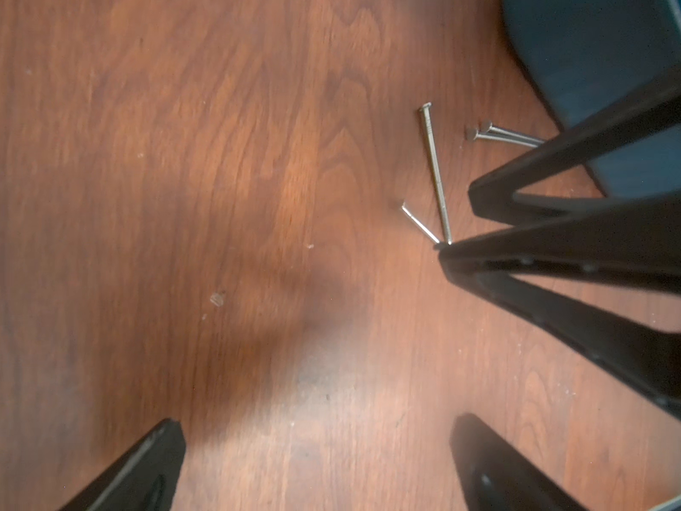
the surface at (262, 314) to the surface at (30, 444) dist: 83 mm
the surface at (536, 36) vs the surface at (262, 314) closest: The surface at (262, 314)
farther target (the surface at (172, 454), the surface at (198, 68)): The surface at (198, 68)
estimated depth of the surface at (79, 303): 90 mm
the surface at (30, 444) range from camera: 85 mm
the surface at (198, 68) → the surface at (536, 36) length: 184 mm
